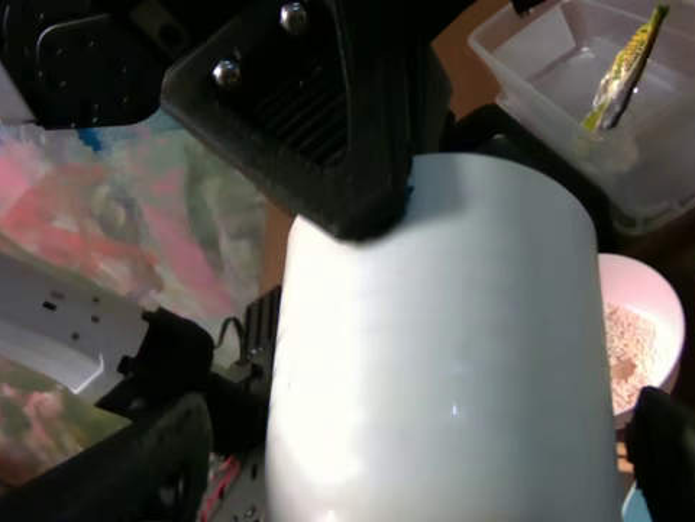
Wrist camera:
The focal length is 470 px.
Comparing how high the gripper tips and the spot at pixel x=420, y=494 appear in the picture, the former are higher.
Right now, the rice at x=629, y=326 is 10.5 inches from the gripper tips.
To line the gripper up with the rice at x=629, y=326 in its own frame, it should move 5.7 inches to the right and 4.0 inches down.
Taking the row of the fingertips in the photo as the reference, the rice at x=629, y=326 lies above it.
